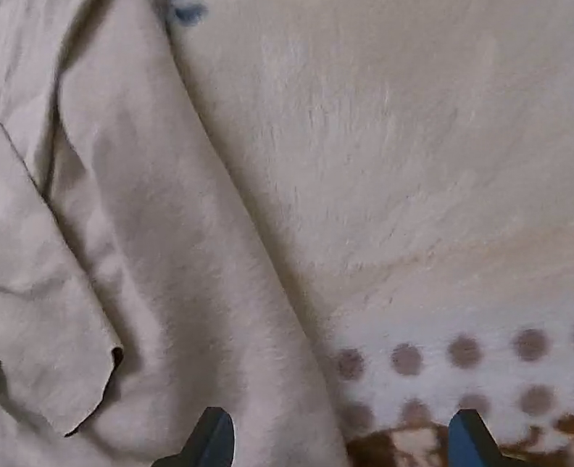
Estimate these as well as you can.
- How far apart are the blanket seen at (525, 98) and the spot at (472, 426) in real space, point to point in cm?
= 10.1
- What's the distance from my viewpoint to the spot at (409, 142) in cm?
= 14.2
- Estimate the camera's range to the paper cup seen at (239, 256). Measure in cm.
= not in frame
